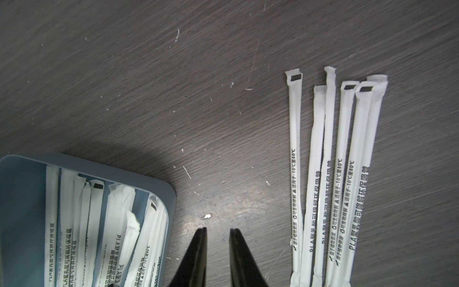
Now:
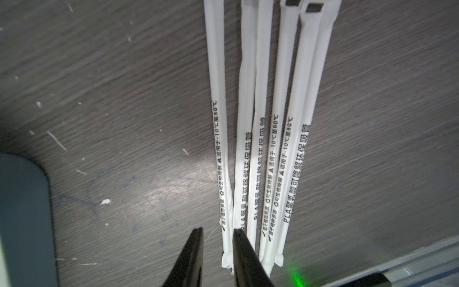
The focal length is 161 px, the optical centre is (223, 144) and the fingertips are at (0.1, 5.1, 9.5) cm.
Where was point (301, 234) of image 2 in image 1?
[367, 265]
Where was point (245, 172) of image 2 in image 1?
[315, 202]
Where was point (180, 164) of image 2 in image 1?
[263, 192]
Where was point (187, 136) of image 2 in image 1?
[270, 172]
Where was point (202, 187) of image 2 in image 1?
[278, 211]
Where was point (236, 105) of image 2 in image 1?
[308, 151]
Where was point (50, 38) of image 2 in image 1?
[197, 114]
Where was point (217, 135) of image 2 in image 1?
[293, 172]
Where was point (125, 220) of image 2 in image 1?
[218, 232]
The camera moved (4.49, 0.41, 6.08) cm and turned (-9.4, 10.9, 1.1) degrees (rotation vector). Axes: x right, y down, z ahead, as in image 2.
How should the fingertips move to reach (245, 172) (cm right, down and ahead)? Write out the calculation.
Same point in image 1: (315, 202)
Lens distortion: small
Corrected for the turn = (315, 202) rotated by (9.4, -10.9, -1.1) degrees = (276, 169)
Parallax in x = 276 − 245 = 31 px
Pixels from centre = 276 − 223 = 53 px
Depth = (focal length × move right − pixels from centre × move ahead) / parallax = (161 × 4.49 − 53 × 6.08) / 31 = (722.89 − 322.24) / 31 = 400.65 / 31 = 12.9 cm
Right of the camera = (x − centre x) × depth / focal length = (245 − 223) × 12.9 / 161 = 1.8 cm
Down from the camera = (y − centre y) × depth / focal length = (172 − 144) × 12.9 / 161 = 2.2 cm
Offset = (right, down, depth) − fingertips = (1.8, 2.2, 12.9) − (0.1, 5.1, 9.5) = (1.7, -2.9, 3.4) cm
Would the fingertips close on that exact spot? no
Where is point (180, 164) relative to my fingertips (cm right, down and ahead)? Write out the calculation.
Same point in image 1: (263, 192)
Lens distortion: small
Corrected for the turn = (263, 192) rotated by (9.4, -10.9, -1.1) degrees = (231, 163)
Parallax in x = 231 − 180 = 51 px
Pixels from centre = 231 − 223 = 8 px
Depth = (focal length × move right − pixels from centre × move ahead) / parallax = (161 × 4.49 − 8 × 6.08) / 51 = (722.89 − 48.64) / 51 = 674.25 / 51 = 13.2 cm
Right of the camera = (x − centre x) × depth / focal length = (180 − 223) × 13.2 / 161 = -3.5 cm
Down from the camera = (y − centre y) × depth / focal length = (164 − 144) × 13.2 / 161 = 1.6 cm
Offset = (right, down, depth) − fingertips = (-3.5, 1.6, 13.2) − (0.1, 5.1, 9.5) = (-3.6, -3.5, 3.7) cm
Would the fingertips close on that exact spot? no
